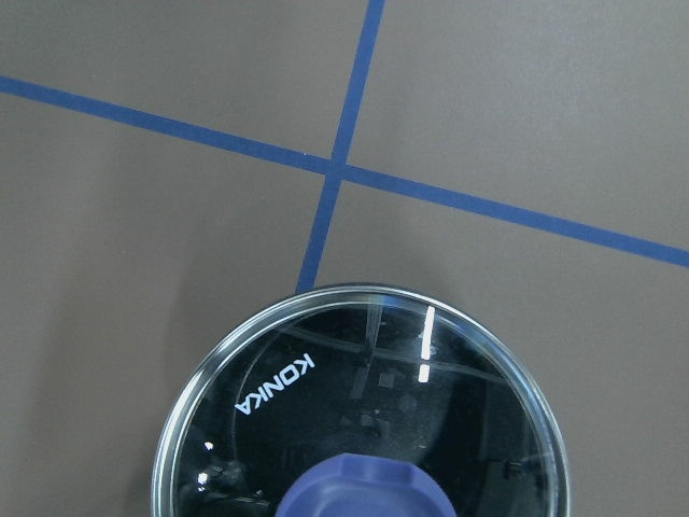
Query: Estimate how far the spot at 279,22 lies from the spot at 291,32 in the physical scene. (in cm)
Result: 1.0 centimetres
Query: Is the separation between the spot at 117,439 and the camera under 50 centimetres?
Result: Yes
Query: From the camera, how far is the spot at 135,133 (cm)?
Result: 31.2 centimetres
